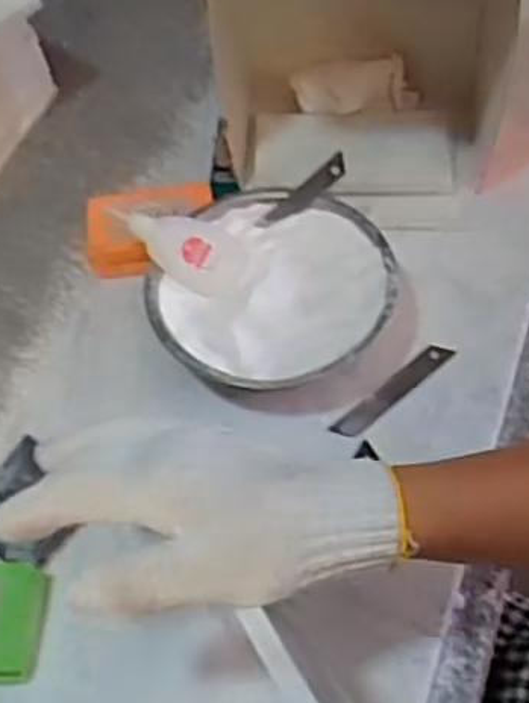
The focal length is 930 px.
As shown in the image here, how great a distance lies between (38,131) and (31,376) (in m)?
0.26

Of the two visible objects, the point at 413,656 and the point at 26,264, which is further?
the point at 26,264

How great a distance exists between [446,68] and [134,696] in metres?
0.50

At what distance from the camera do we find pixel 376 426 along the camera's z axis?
0.60m

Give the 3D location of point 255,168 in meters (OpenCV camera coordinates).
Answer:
(-0.007, -0.146, 0.730)

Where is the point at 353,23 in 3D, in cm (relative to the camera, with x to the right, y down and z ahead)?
(6.7, -24.4, 67.3)

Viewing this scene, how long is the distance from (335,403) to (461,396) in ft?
0.27

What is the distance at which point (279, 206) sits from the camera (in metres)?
0.66

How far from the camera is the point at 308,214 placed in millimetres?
655

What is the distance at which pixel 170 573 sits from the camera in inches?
15.33

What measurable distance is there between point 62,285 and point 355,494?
373mm

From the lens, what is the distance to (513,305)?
2.164 ft

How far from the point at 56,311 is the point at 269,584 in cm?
35.6

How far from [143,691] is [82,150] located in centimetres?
44.7

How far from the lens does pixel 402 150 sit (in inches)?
28.87

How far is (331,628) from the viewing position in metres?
0.53

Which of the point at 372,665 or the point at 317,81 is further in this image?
the point at 317,81

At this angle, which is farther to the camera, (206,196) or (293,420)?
(206,196)

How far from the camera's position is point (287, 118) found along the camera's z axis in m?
0.73

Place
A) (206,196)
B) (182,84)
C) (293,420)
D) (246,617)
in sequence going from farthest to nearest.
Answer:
1. (182,84)
2. (206,196)
3. (293,420)
4. (246,617)

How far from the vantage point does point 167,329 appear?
60.1 centimetres

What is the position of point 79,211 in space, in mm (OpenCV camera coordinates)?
(-149, -113, 742)

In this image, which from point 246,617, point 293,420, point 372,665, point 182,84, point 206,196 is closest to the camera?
point 246,617
